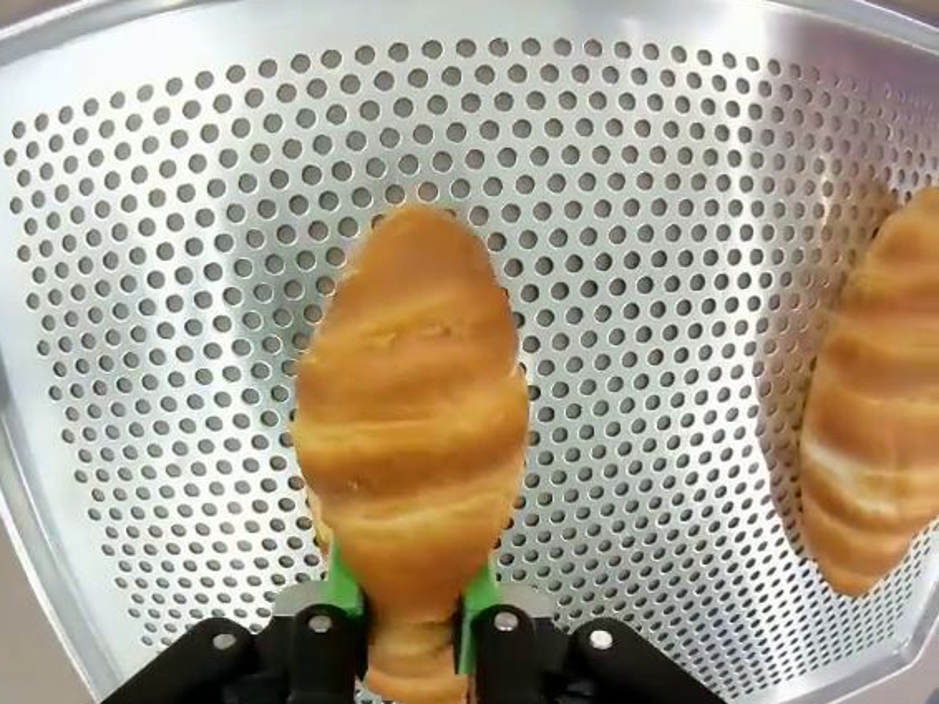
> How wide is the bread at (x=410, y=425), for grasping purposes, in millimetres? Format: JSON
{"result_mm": 46}
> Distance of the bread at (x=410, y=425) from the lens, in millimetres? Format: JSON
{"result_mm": 111}
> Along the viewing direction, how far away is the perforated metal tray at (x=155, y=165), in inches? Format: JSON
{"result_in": 5.3}
